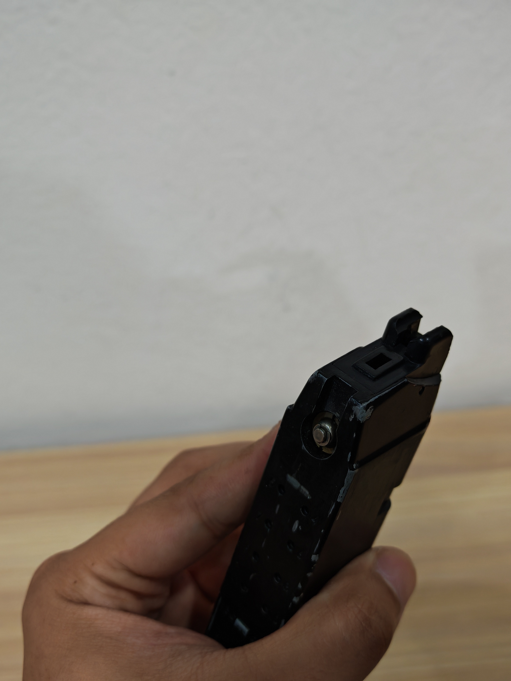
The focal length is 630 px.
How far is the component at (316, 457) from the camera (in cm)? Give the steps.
Endpoints: (410, 307), (256, 640)
Physical size ≈ 10.1 cm
Apparent size = √((410 − 256)² + (640 − 307)²) = 367 px
Depth = focal length × physical size / apparent size = 630 × 10.1 / 367 = 17.3 cm
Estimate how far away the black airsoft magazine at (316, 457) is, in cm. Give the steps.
Endpoints: (408, 310), (254, 640)
Physical size ≈ 10.0 cm
Apparent size = √((408 − 254)² + (640 − 310)²) = 364 px
Depth = focal length × physical size / apparent size = 630 × 10.0 / 364 = 17.3 cm
